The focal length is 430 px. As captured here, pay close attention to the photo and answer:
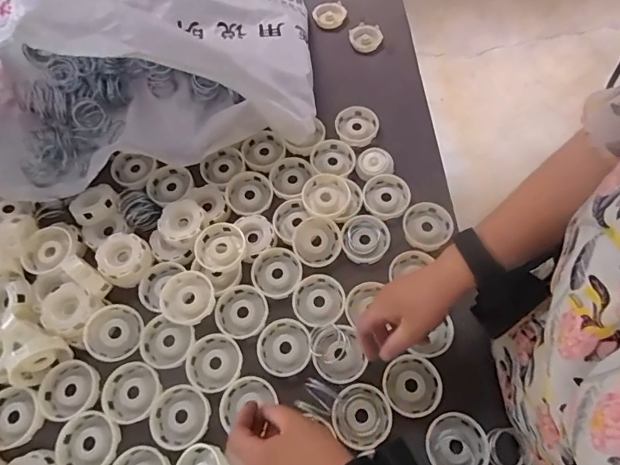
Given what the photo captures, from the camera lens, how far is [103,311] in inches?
21.86

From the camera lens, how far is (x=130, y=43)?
0.489 meters

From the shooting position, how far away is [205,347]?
56.0cm

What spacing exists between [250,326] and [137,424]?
0.168 m

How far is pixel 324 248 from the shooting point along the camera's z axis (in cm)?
58.5

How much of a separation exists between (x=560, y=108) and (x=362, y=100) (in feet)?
3.659

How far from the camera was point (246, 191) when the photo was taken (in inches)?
24.98

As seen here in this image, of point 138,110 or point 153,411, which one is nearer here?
point 153,411

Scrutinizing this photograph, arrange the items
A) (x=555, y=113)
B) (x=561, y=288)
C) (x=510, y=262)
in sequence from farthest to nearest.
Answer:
(x=555, y=113), (x=510, y=262), (x=561, y=288)

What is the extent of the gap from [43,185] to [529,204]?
63.3 cm

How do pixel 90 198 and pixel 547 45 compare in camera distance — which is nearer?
pixel 90 198

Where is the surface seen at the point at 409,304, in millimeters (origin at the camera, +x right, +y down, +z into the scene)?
(99, 70, 430)

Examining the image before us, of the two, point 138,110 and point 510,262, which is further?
point 138,110

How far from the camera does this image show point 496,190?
4.578ft

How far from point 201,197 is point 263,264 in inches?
5.40

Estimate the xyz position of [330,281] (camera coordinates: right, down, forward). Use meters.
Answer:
(0.027, 0.063, 0.573)

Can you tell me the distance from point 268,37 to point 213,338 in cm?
44.3

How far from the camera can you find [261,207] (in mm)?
624

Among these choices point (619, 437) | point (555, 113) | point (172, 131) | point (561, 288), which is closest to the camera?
point (619, 437)

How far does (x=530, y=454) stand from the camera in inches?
17.97

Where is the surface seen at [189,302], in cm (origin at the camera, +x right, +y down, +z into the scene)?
(-15.1, 8.7, 55.9)

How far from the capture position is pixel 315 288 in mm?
573

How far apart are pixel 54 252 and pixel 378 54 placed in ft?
1.885
